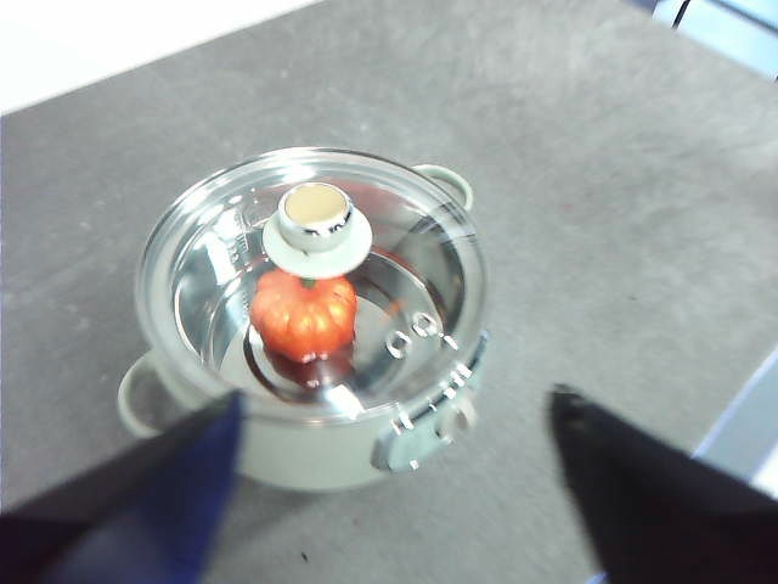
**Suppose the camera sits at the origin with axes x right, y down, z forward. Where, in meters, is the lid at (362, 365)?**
-0.030, 0.063, 0.475

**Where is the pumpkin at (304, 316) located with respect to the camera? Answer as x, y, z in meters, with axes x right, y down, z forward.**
-0.068, 0.018, 0.400

